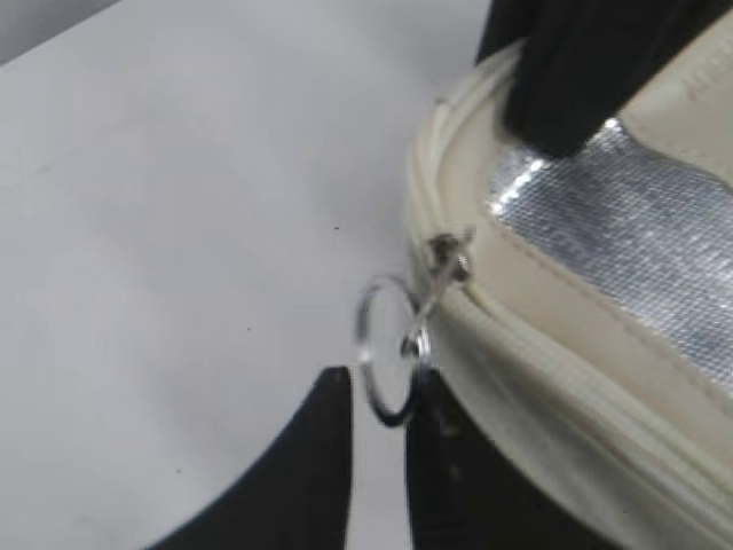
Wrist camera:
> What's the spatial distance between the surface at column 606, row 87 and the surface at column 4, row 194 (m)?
0.265 m.
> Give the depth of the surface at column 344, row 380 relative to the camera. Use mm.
109 mm.
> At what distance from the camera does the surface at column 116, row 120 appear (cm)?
28.8 cm.
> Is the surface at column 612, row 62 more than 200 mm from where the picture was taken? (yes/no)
No.
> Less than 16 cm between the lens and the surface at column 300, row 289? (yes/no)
No.
